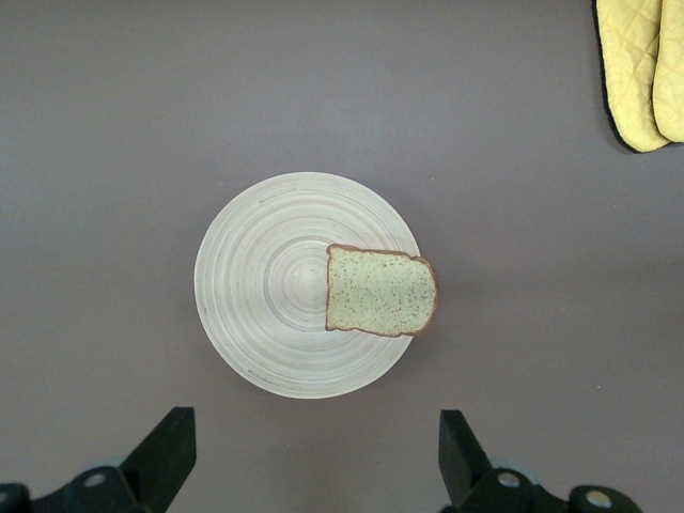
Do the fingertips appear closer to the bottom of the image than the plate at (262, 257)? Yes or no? yes
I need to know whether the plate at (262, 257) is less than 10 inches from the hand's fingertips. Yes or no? no
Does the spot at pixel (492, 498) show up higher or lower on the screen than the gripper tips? lower
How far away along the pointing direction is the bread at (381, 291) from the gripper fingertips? about 14.3 inches
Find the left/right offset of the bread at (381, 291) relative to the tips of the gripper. right 2.2 inches
